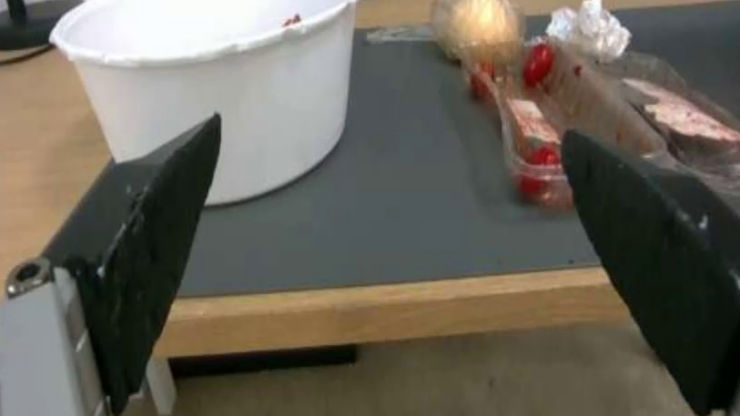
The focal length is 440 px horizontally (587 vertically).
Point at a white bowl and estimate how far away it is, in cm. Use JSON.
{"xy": [219, 68], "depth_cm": 27.4}
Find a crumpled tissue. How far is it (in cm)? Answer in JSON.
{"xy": [592, 24], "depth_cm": 45.0}
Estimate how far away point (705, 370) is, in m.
0.080
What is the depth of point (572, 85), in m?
0.370
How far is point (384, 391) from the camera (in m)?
1.155
